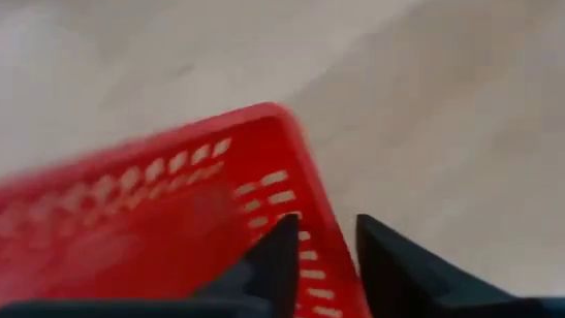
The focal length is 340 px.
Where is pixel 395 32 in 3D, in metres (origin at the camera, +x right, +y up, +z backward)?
(0.056, 0.062, -0.165)

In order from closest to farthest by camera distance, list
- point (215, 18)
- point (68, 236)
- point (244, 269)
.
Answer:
point (244, 269)
point (68, 236)
point (215, 18)

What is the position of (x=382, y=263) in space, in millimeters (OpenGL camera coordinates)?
(24, -25, -77)

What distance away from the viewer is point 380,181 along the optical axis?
15.7 cm

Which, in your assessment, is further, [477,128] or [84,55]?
[477,128]

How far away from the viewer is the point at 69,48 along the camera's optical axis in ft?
0.473

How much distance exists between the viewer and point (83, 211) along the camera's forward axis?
13.4 centimetres

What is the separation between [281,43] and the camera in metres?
0.157

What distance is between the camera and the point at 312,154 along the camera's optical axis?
15.3cm

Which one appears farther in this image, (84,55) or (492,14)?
(492,14)

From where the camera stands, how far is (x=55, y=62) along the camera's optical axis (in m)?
0.143

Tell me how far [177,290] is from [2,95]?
0.347 feet

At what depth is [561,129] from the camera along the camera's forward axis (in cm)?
17.3

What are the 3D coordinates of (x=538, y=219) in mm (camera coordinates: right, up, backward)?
(134, -32, -167)

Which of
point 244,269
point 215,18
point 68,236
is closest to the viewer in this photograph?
point 244,269

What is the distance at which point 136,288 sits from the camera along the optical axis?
13.6 cm

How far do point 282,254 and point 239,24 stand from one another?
0.382ft

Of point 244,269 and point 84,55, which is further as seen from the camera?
point 84,55

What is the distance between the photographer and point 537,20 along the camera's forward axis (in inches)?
6.96

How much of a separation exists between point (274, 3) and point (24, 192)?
13.2 cm

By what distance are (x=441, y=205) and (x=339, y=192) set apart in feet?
0.174

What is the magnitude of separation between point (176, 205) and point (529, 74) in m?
0.190
